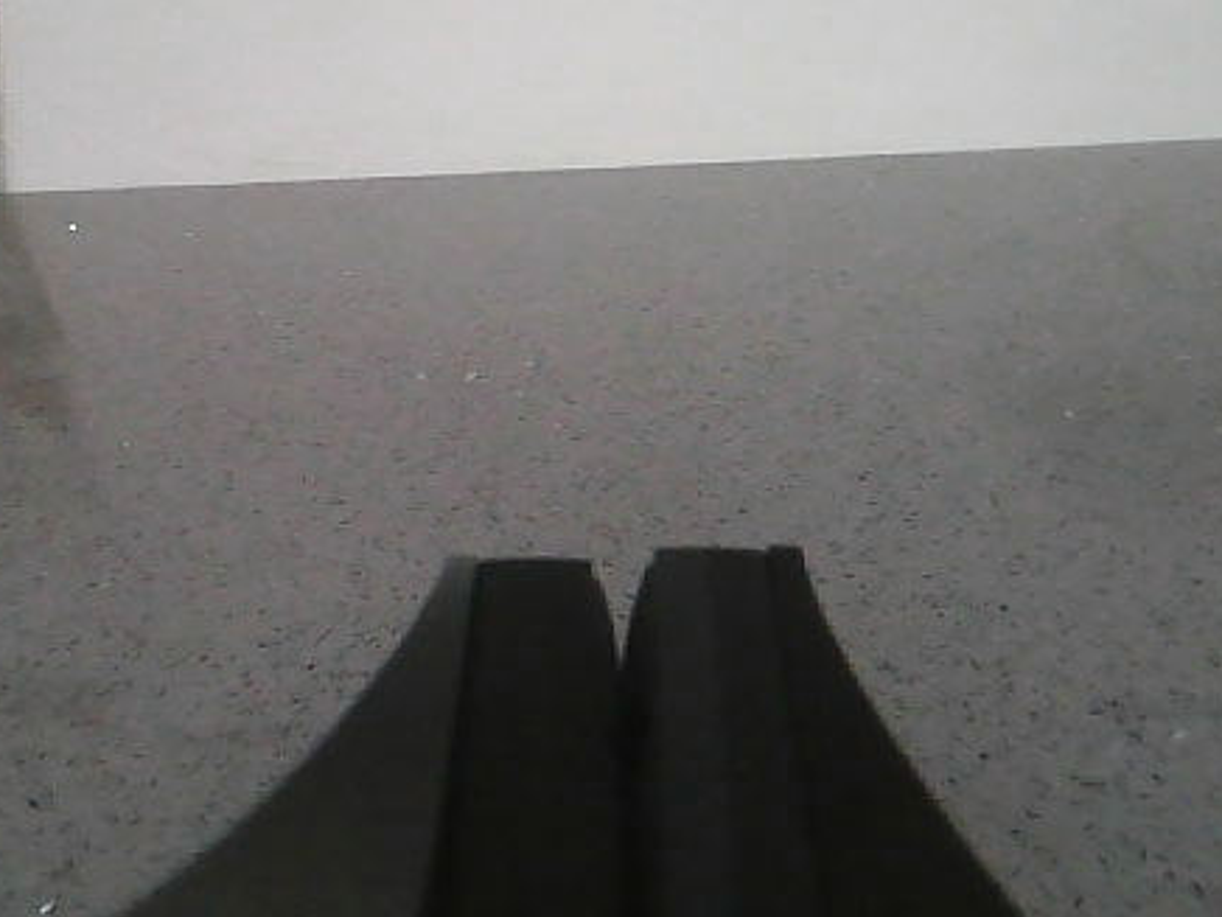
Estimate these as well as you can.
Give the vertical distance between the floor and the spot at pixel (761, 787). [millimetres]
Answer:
135 millimeters.
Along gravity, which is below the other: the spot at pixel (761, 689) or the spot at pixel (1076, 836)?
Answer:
The spot at pixel (1076, 836).
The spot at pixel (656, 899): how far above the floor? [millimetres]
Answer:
137 millimeters.
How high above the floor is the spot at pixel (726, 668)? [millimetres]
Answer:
135 millimeters.
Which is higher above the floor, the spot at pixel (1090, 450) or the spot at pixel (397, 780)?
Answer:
The spot at pixel (397, 780).
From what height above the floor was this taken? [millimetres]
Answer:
196 millimeters.
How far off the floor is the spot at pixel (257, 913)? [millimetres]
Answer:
143 millimeters.
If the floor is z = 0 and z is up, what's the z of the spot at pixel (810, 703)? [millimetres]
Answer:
134 millimeters.
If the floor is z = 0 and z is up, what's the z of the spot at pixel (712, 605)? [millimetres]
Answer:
135 millimeters.
